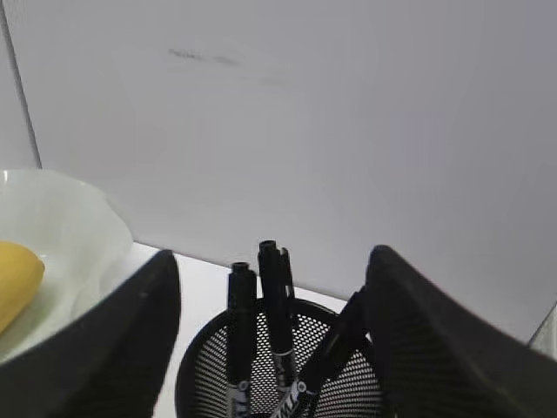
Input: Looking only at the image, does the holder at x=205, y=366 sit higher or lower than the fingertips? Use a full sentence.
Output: In the image, the holder at x=205, y=366 appears lower than the fingertips.
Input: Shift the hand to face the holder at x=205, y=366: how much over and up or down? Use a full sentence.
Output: The gripper is lined up with the holder at x=205, y=366 once it moves 3.0cm left and 7.0cm down.
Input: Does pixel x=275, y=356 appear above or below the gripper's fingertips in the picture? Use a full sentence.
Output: In the picture, pixel x=275, y=356 is below the gripper's fingertips.
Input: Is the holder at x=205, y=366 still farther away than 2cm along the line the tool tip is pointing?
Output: Yep.
